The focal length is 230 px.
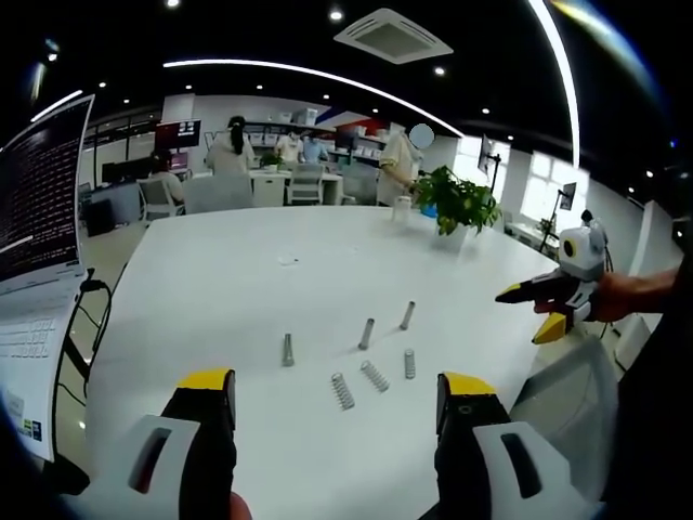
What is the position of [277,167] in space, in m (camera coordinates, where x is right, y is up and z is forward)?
(-1.010, 1.641, 3.290)

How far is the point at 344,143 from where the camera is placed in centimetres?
379.4

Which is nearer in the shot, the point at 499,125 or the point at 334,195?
the point at 334,195

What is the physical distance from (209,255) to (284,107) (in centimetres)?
572.3

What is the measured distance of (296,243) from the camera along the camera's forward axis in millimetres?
721

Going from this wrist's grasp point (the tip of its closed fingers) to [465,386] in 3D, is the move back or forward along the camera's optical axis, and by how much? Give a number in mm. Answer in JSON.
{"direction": "back", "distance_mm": 34}

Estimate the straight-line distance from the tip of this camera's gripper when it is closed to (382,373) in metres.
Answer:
0.230

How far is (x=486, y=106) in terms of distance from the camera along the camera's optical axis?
120.41 inches

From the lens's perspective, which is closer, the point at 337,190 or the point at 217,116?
the point at 337,190

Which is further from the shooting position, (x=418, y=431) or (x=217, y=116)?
(x=217, y=116)

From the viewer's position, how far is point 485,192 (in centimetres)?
71.8

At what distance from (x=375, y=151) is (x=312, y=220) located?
553.5 centimetres

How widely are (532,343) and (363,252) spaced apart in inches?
22.34

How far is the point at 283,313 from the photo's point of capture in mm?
410

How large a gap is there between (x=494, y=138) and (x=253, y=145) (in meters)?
5.964

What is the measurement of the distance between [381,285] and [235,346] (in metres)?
0.363

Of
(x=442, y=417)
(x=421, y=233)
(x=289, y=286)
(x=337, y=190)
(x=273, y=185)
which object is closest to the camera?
(x=442, y=417)

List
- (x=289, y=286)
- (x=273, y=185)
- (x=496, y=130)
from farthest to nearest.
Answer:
(x=496, y=130) > (x=273, y=185) > (x=289, y=286)

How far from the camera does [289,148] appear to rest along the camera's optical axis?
3848 millimetres

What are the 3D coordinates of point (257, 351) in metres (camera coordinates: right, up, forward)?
(-0.128, -0.124, 0.318)

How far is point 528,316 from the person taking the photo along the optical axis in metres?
0.496

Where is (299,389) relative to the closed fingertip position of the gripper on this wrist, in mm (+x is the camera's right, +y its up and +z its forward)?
(-59, -100, 157)

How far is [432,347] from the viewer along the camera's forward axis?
0.377 metres

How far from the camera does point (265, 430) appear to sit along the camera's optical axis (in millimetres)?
209

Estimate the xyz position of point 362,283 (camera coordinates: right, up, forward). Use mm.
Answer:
(50, -31, 549)

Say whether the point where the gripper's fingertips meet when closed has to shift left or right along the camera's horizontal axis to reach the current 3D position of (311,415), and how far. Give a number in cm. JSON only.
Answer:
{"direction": "left", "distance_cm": 4.0}

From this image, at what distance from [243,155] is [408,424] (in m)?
2.590
